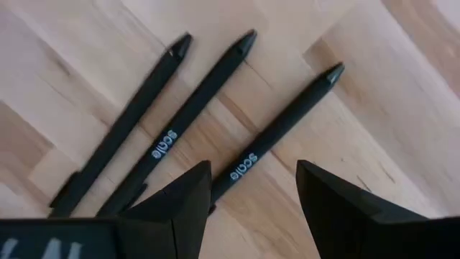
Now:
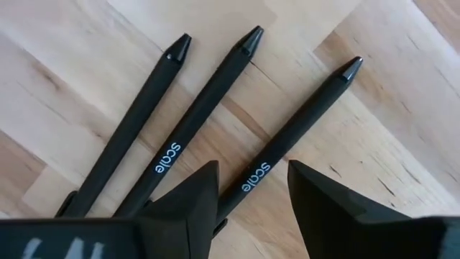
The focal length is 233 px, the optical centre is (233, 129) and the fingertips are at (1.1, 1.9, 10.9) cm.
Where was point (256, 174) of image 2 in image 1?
[244, 163]
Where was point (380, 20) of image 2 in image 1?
[363, 30]
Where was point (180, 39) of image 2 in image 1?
[181, 37]
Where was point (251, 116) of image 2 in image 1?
[242, 110]
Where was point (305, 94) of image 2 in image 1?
[293, 93]
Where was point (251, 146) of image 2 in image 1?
[241, 137]
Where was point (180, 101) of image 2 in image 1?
[178, 93]
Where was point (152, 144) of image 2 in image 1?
[150, 132]
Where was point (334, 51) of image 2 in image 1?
[320, 56]
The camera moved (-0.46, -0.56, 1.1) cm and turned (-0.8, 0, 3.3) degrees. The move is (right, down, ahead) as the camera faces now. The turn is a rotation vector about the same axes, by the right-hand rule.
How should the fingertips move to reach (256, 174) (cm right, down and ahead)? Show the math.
In image 1: (244, 163)
Lens distortion: small
Without the rotation = (244, 163) rotated by (0.8, 0, -3.3) degrees = (246, 159)
Parallax in y = 159 - 174 = -15 px
Pixels from centre = 159 - 129 = 30 px
Depth = (focal length * move down - pixels from centre * move ahead) / parallax = (233 * (-0.56) - 30 * 1.1) / (-15) = (-130.48 - 33) / (-15) = -163.48 / (-15) = 10.9 cm
Right of the camera = (x - centre x) * depth / focal length = (256 - 233) * 10.9 / 233 = 1.1 cm
Down from the camera = (y - centre y) * depth / focal length = (174 - 129) * 10.9 / 233 = 2.1 cm
Offset = (right, down, depth) - fingertips = (1.1, 2.1, 10.9) - (1.1, 1.9, 10.9) = (0.0, 0.2, 0.0) cm
If I closed now, would that point be between the fingertips? yes
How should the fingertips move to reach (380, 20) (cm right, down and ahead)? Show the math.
In image 1: (363, 30)
Lens distortion: small
Without the rotation = (363, 30) rotated by (0.8, 0, -3.3) degrees = (358, 19)
Parallax in x = 358 - 380 = -22 px
Pixels from centre = 358 - 233 = 125 px
Depth = (focal length * move right - pixels from centre * move ahead) / parallax = (233 * (-0.46) - 125 * 1.1) / (-22) = (-107.18 - 137.5) / (-22) = -244.68 / (-22) = 11.1 cm
Right of the camera = (x - centre x) * depth / focal length = (380 - 233) * 11.1 / 233 = 7.0 cm
Down from the camera = (y - centre y) * depth / focal length = (20 - 129) * 11.1 / 233 = -5.2 cm
Offset = (right, down, depth) - fingertips = (7.0, -5.2, 11.1) - (1.1, 1.9, 10.9) = (5.9, -7.1, 0.2) cm
If I closed now, would that point be between the fingertips? no
